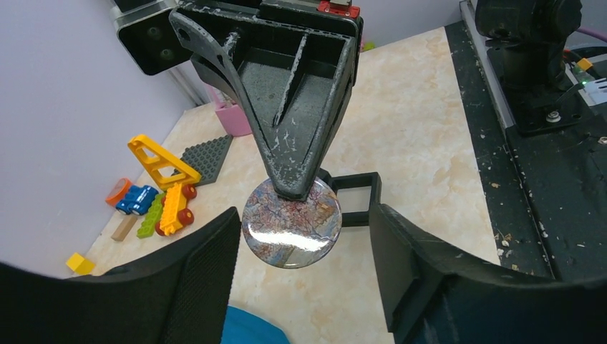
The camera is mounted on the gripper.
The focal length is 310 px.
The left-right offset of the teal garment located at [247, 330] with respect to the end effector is 2.4 inches left.
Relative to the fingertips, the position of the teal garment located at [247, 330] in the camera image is lower.
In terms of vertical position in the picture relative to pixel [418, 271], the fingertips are further up.
